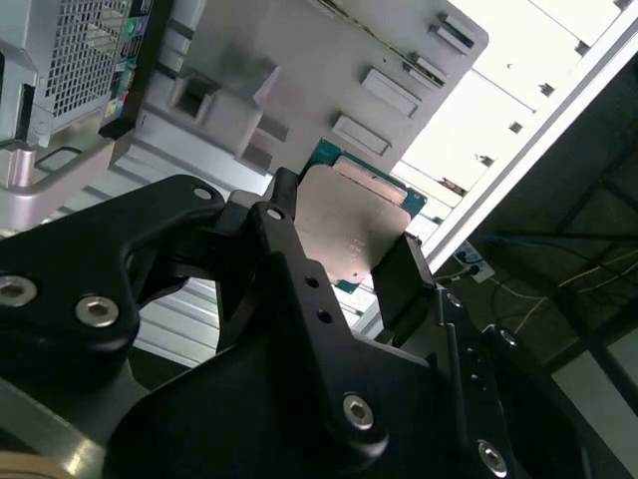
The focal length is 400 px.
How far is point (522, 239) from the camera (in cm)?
130.2
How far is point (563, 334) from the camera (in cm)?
158.7
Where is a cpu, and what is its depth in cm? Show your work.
Pixel: (351, 225)
Opposite edges: (301, 178), (389, 249)
Apparent size = sqrt((389 - 301)**2 + (249 - 178)**2) = 113 px
Actual size ~ 4.4 cm
Depth = focal length * actual size / apparent size = 400 * 4.4 / 113 = 15.6 cm
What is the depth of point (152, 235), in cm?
8.5
